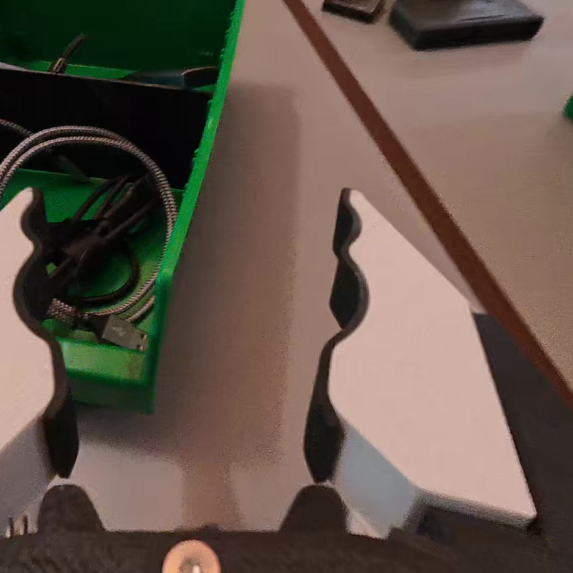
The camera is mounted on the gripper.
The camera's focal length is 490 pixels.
I'd like the distance from the camera to pixel <555, 11>.
=> 0.537 m
how far away is pixel <540, 457> from the camera in this shot
=> 0.076 m
Pick the farther one: pixel <558, 400> or pixel <244, 364>.
=> Pixel <244, 364>
the depth at pixel <128, 387>?
=> 0.180 m
